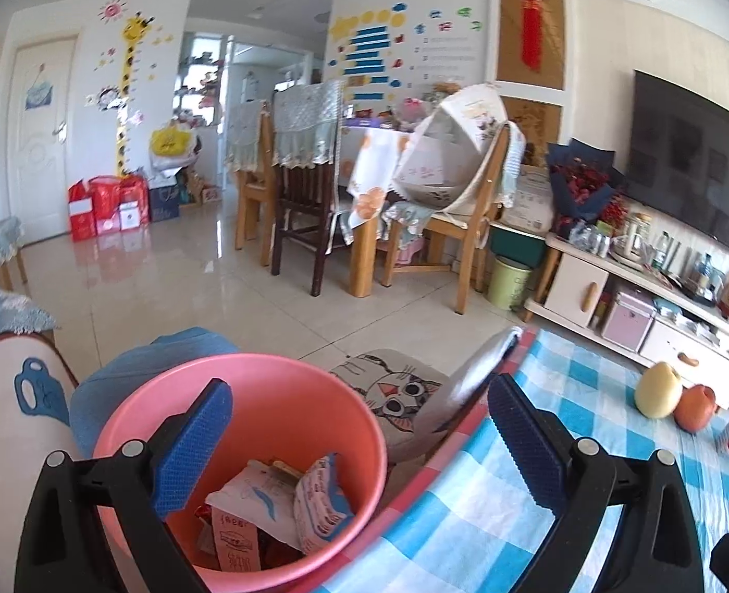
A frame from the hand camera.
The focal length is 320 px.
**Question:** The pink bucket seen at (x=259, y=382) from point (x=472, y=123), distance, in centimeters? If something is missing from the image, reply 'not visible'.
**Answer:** 126.5

